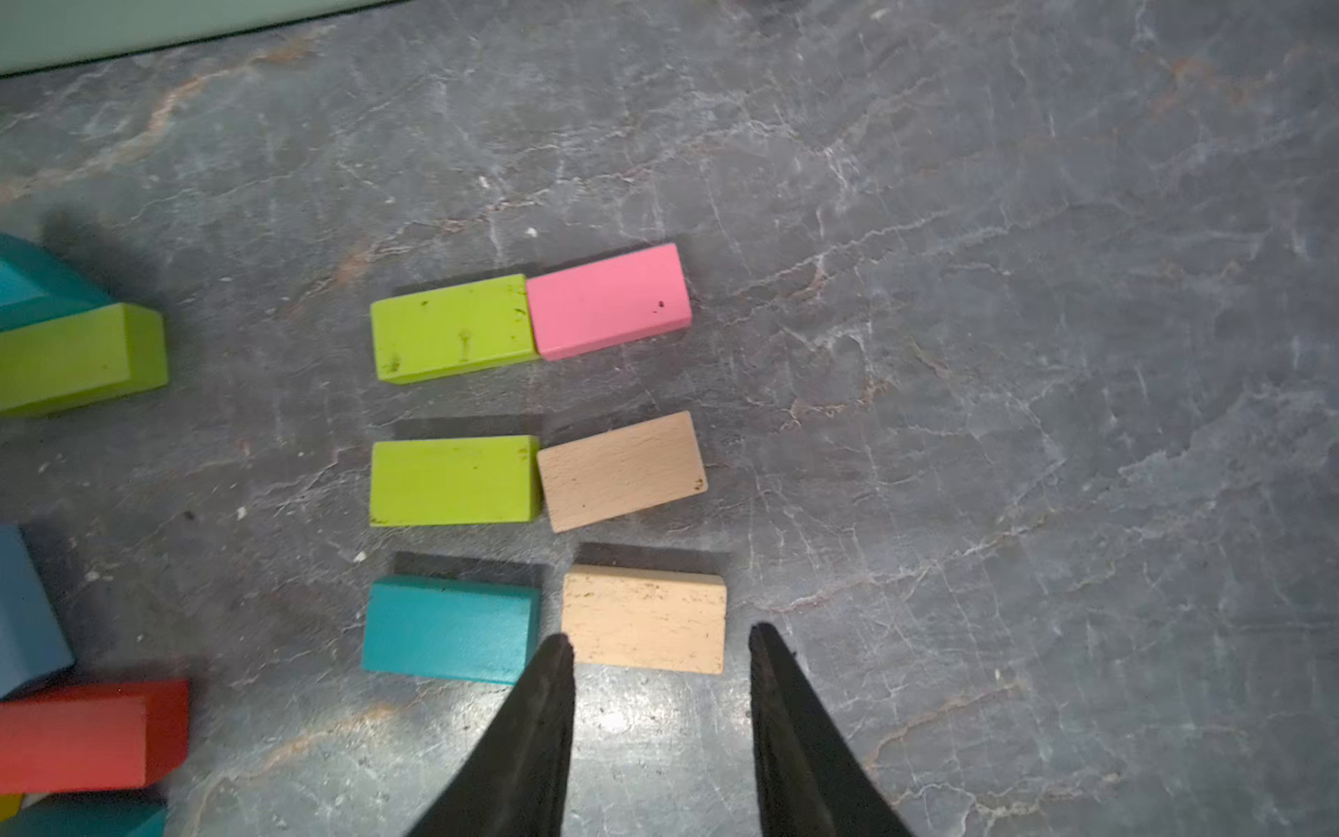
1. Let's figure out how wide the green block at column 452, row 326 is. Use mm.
About 32 millimetres across.
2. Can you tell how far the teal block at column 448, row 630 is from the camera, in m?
Approximately 0.172 metres.
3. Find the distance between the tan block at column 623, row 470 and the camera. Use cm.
17.5 centimetres.
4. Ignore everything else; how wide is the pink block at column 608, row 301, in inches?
Around 1.2 inches across.
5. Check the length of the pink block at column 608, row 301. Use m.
Probably 0.060 metres.
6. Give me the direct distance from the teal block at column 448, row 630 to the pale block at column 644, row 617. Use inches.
2.8 inches or so.
